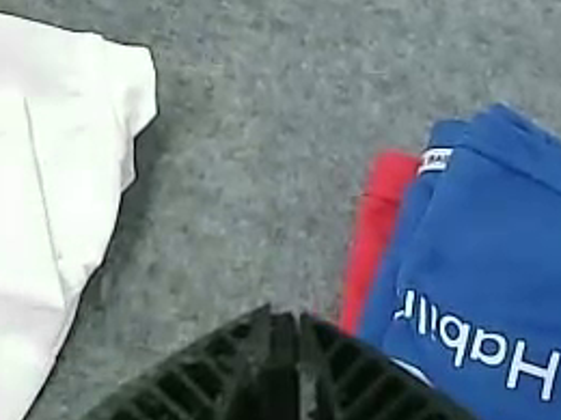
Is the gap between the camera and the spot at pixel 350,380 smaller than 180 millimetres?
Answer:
yes
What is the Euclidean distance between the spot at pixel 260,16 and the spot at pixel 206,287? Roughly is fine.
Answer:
141 millimetres
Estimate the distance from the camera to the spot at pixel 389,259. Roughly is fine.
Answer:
397 millimetres
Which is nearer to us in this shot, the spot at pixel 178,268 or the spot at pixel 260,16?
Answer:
the spot at pixel 178,268
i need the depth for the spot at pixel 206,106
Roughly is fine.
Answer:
432 millimetres
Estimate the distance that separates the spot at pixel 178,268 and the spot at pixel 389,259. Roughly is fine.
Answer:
85 millimetres
